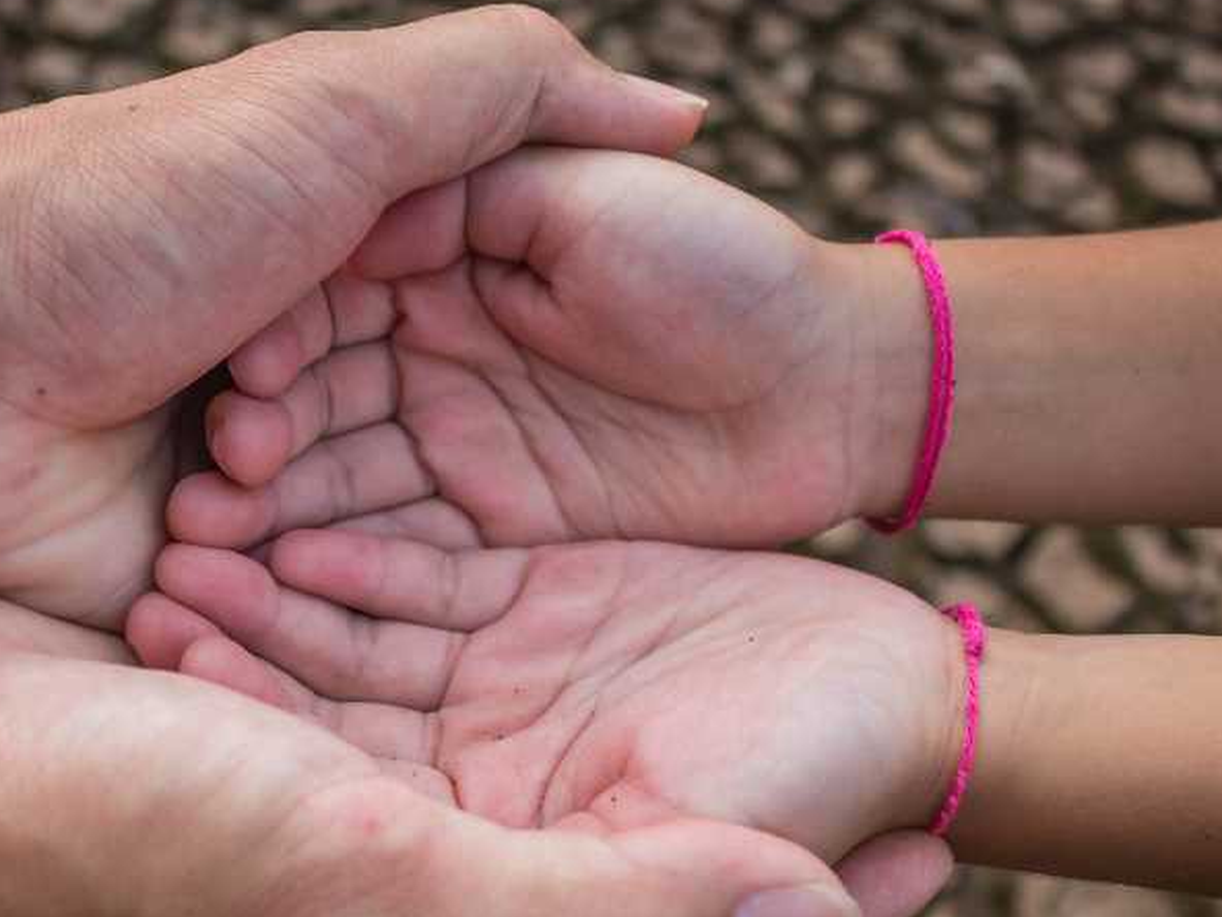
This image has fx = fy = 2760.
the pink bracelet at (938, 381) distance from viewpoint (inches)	18
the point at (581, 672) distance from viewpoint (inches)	18
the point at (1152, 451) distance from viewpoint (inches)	18
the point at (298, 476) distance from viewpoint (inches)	18
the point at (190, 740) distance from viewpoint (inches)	16
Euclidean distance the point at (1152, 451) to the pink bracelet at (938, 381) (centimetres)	4
